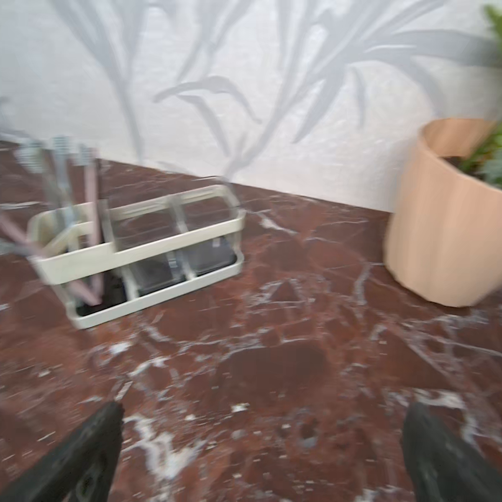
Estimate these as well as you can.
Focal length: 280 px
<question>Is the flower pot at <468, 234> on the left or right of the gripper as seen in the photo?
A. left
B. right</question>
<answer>B</answer>
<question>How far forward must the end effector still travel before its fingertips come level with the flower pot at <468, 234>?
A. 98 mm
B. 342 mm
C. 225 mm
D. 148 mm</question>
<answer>C</answer>
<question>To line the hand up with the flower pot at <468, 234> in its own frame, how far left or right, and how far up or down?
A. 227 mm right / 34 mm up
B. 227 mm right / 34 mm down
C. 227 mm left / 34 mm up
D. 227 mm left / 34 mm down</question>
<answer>B</answer>
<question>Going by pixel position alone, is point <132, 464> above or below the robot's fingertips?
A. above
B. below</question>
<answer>B</answer>
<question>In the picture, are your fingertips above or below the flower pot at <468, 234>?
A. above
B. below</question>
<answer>B</answer>
